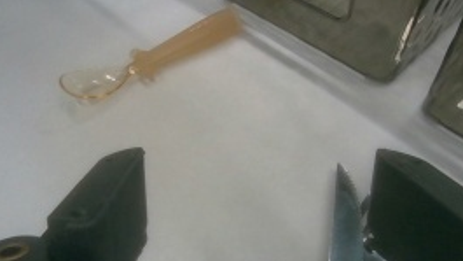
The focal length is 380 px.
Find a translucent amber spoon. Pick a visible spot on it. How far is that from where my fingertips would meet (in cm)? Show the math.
Where the fingertips would meet: at (253, 176), depth: about 11.2 cm
Translucent amber spoon: at (93, 83), depth: about 25.8 cm
Ahead = object depth - fingertip depth = 25.8 - 11.2 = 14.6 cm
Right of the fingertips: about -9.7 cm
Down from the fingertips: about -5.3 cm
Straight-line distance = sqrt(ahead^2 + right^2 + down^2) = sqrt(14.6^2 + (-9.7)^2 + (-5.3)^2) = 18.3 cm
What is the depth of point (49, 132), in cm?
23.7
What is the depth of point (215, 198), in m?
0.200
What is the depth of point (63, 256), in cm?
6.6
